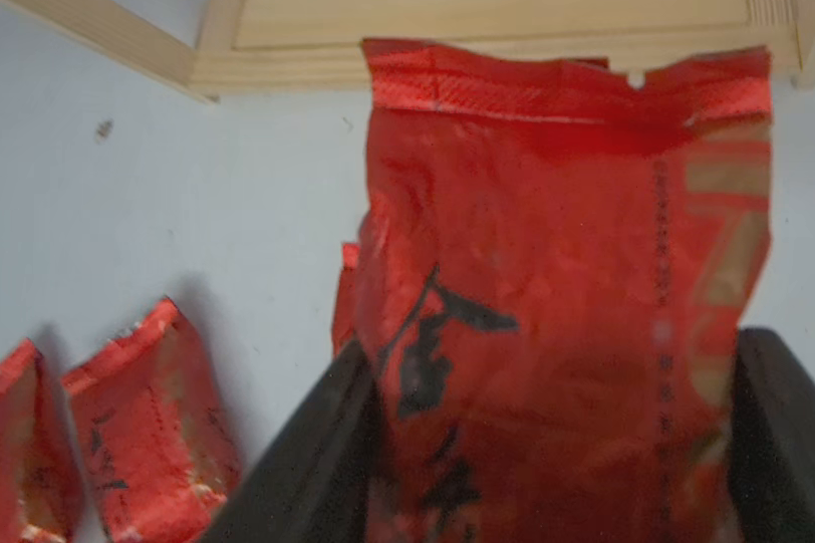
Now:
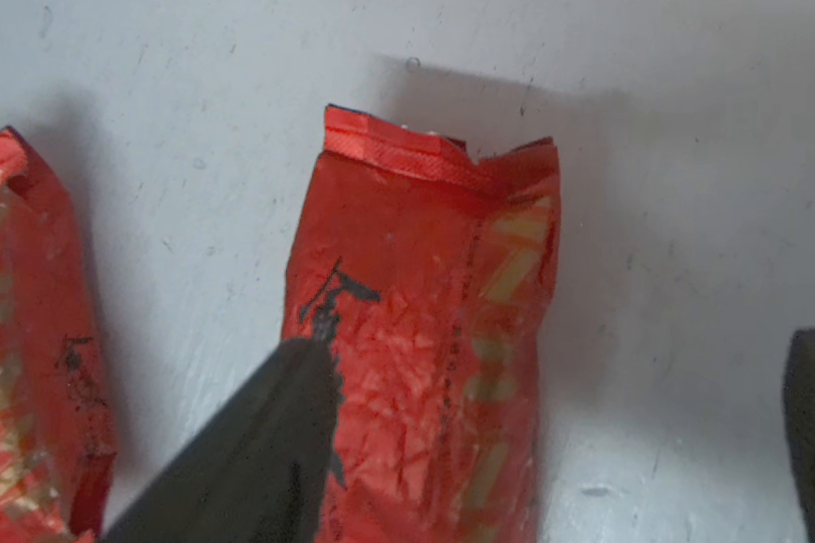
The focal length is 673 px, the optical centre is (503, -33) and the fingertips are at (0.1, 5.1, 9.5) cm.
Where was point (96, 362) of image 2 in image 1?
[223, 421]
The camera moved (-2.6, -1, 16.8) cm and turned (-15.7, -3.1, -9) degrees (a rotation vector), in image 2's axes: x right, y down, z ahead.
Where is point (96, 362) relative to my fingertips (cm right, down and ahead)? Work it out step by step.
Same point in image 1: (223, 421)
Lens distortion: small, but non-square pixels can throw off triangulation
Depth by eye ≈ 15.8 cm
Right of the camera ≈ -9.6 cm
Down from the camera ≈ 8.7 cm
Offset = (right, down, depth) - fingertips = (-9.6, 8.7, 15.8) - (0.1, 5.1, 9.5) = (-9.7, 3.6, 6.3) cm
If I closed now, would that point be between the fingertips? no
